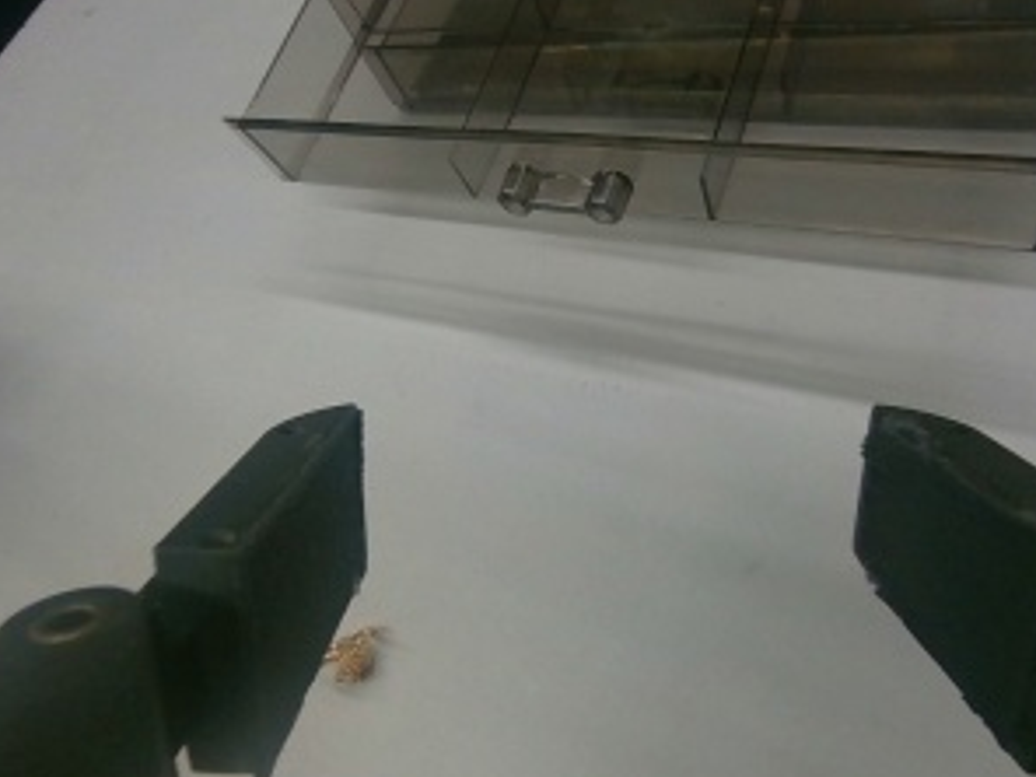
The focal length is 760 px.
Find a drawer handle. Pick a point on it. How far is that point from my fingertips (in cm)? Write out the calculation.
Where the fingertips would meet: at (601, 452), depth ≈ 11.2 cm
Drawer handle: at (533, 190), depth ≈ 19.7 cm
Ahead = object depth - fingertip depth = 19.7 - 11.2 = 8.5 cm
Right of the fingertips ≈ -1.1 cm
Down from the fingertips ≈ -6.3 cm
Straight-line distance = √(ahead² + right² + down²) = √(8.5² + (-1.1)² + (-6.3)²) = 10.6 cm
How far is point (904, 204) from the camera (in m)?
0.163
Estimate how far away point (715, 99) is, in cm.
23.1
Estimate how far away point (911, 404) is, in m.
0.191
